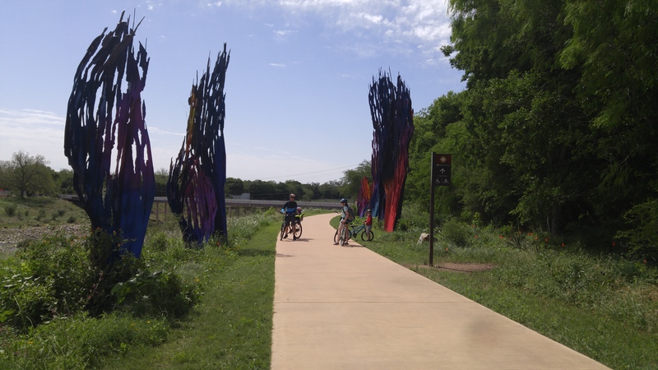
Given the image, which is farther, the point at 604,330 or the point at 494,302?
the point at 494,302

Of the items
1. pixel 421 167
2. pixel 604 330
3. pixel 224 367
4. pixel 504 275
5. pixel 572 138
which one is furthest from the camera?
pixel 421 167

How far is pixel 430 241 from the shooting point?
1182 centimetres

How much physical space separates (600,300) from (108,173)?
7.74 metres

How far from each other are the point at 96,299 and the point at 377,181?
70.6 feet

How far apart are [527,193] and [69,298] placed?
36.7ft

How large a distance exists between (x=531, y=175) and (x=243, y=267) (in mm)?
7993

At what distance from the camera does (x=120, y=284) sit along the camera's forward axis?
7039 mm

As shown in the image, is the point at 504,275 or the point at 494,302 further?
the point at 504,275

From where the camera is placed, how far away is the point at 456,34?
53.0 feet

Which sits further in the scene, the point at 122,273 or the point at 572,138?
the point at 572,138

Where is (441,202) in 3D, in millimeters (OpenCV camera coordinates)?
(5646, 889, 27391)

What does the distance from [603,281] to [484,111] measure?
840 centimetres

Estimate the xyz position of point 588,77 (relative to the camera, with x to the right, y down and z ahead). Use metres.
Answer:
(4.79, -1.98, 10.06)

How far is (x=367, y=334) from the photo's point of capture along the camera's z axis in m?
6.08

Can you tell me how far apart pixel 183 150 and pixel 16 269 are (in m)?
7.13

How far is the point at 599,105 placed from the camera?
11.3 m

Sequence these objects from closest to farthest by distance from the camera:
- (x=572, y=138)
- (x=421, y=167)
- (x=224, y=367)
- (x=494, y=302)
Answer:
(x=224, y=367) → (x=494, y=302) → (x=572, y=138) → (x=421, y=167)

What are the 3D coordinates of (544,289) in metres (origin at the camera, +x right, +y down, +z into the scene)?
(3.46, 1.67, 8.77)

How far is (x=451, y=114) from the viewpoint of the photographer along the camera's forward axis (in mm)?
33344

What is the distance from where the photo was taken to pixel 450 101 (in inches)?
1335

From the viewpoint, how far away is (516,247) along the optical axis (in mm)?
14297

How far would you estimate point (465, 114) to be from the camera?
1878 cm
